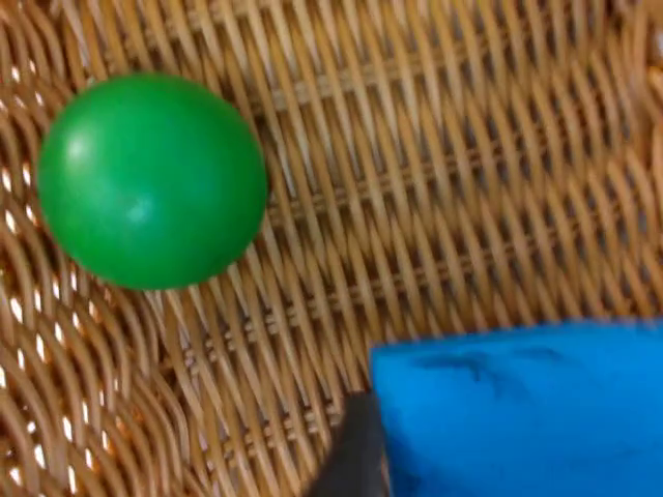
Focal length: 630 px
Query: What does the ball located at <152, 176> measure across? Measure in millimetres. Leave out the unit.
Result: 42
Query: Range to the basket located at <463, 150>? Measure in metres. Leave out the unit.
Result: 0.147
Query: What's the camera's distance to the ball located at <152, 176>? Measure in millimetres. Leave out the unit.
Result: 111
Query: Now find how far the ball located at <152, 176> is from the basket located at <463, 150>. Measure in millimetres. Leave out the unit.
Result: 72
